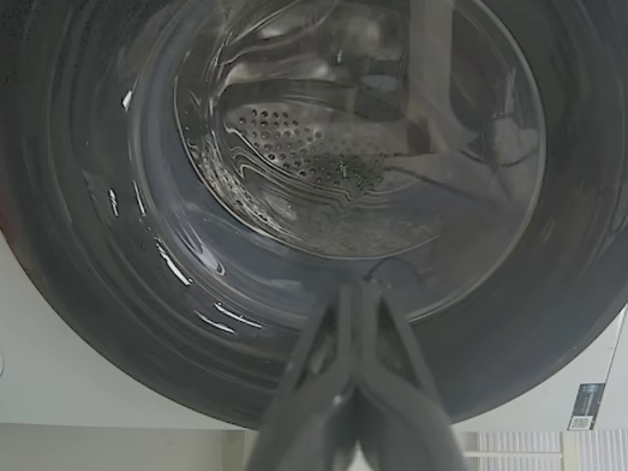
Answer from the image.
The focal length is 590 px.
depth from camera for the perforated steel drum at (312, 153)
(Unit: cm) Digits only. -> 48.2
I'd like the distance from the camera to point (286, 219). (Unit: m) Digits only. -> 0.515
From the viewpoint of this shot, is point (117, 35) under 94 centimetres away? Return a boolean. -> true
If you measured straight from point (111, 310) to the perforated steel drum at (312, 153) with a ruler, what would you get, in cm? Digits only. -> 20.0
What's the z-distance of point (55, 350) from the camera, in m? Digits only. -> 0.579
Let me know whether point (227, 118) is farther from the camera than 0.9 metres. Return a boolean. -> false
